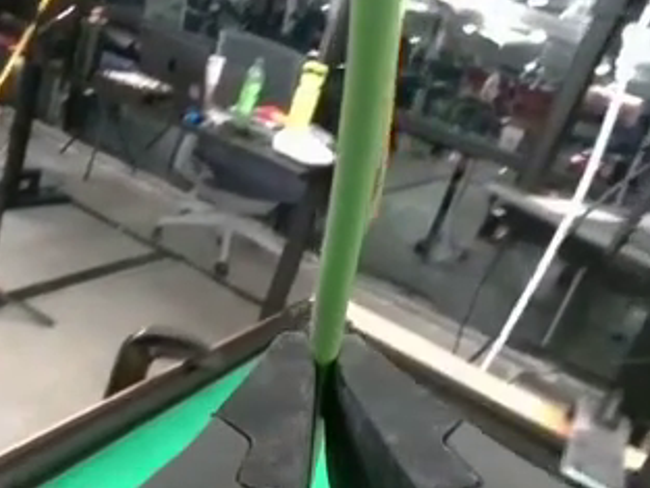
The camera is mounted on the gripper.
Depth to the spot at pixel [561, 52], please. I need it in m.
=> 3.24 m.
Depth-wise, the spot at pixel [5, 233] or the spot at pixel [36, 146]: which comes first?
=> The spot at pixel [5, 233].
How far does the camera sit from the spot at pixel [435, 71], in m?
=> 3.42 m.
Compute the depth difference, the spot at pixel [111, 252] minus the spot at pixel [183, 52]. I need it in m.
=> 0.46 m.
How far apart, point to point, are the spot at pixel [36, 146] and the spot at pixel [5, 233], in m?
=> 1.24 m.
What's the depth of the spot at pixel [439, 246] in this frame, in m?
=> 3.51 m.
